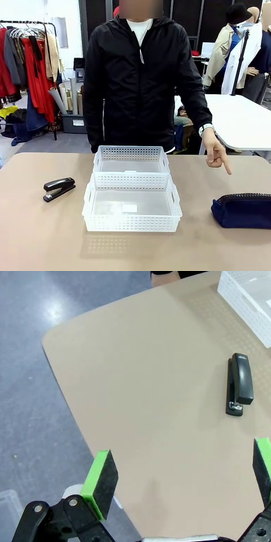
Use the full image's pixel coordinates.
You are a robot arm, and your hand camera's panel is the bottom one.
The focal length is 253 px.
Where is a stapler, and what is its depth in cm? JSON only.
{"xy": [240, 385], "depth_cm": 42.6}
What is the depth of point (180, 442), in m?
0.424
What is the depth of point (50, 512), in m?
0.090
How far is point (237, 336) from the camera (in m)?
0.544
